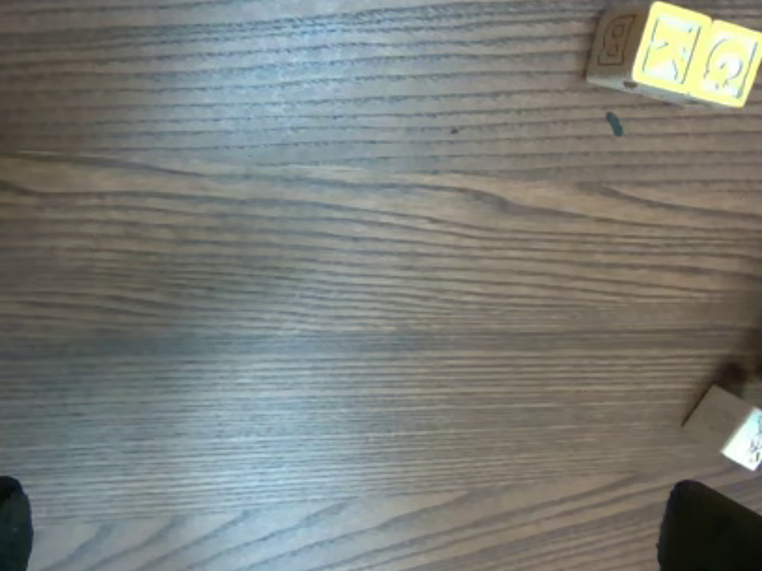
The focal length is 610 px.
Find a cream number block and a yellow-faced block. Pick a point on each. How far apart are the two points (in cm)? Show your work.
Cream number block: at (680, 56), depth ≈ 23.9 cm
Yellow-faced block: at (731, 47), depth ≈ 24.4 cm
Difference in the image plane ≈ 2.4 cm
Depth difference = 24.4 - 23.9 = 0.5 cm
Distance = √(difference in the image plane² + depth difference²) = √(2.4² + 0.5²) = 2.5 cm
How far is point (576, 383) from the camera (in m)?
0.32
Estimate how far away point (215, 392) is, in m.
0.27
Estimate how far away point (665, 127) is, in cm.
28.3
